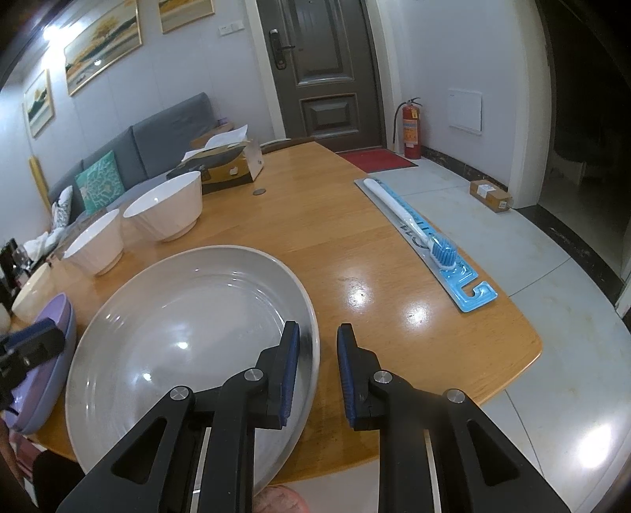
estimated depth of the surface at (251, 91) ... 53.2 inches
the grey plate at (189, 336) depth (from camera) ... 6.1 inches
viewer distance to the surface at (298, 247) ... 8.6 inches
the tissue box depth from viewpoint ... 13.9 inches
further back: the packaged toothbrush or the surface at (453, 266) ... The packaged toothbrush
